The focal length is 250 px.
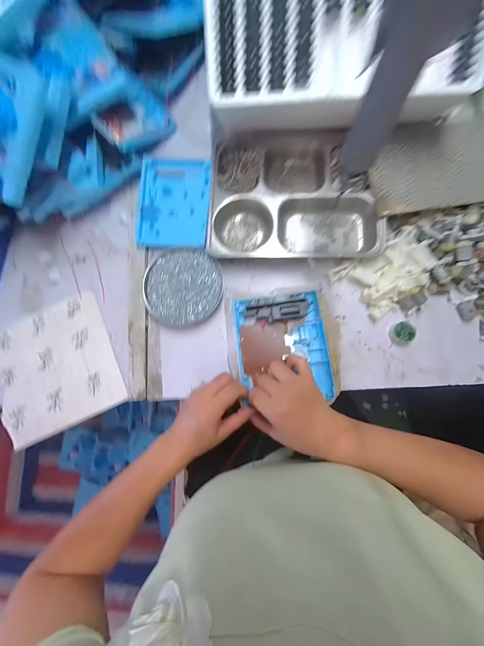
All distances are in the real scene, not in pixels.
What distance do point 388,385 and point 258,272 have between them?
0.278 metres

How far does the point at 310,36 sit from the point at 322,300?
34.0 cm

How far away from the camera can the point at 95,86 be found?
400 mm

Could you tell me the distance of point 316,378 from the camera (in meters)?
0.368

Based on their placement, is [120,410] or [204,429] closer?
[204,429]

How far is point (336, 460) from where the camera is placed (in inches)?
11.68

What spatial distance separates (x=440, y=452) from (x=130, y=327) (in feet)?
1.558

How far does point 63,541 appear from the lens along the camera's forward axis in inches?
11.88

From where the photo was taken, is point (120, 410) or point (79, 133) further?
point (120, 410)

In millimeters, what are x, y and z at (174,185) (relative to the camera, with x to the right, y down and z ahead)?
(-123, -249, 450)

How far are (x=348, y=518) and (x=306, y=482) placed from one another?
0.172ft

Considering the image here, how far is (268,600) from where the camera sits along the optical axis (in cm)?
17.5

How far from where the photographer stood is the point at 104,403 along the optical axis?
419 mm

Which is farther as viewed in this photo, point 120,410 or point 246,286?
point 120,410

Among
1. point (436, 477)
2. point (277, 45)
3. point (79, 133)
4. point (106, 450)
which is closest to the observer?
point (436, 477)

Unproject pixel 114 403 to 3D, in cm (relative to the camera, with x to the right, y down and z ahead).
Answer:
(-21.4, 13.5, 41.8)

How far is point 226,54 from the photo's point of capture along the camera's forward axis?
331mm

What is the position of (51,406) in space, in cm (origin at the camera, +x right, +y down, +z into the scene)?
(-32.8, 14.4, 42.9)

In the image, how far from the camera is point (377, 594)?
170 mm

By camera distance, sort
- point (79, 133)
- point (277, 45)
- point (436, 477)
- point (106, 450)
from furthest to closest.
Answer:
point (106, 450), point (79, 133), point (277, 45), point (436, 477)

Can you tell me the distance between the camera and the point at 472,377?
383 millimetres

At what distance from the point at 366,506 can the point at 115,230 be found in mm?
536

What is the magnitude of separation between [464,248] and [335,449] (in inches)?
13.63
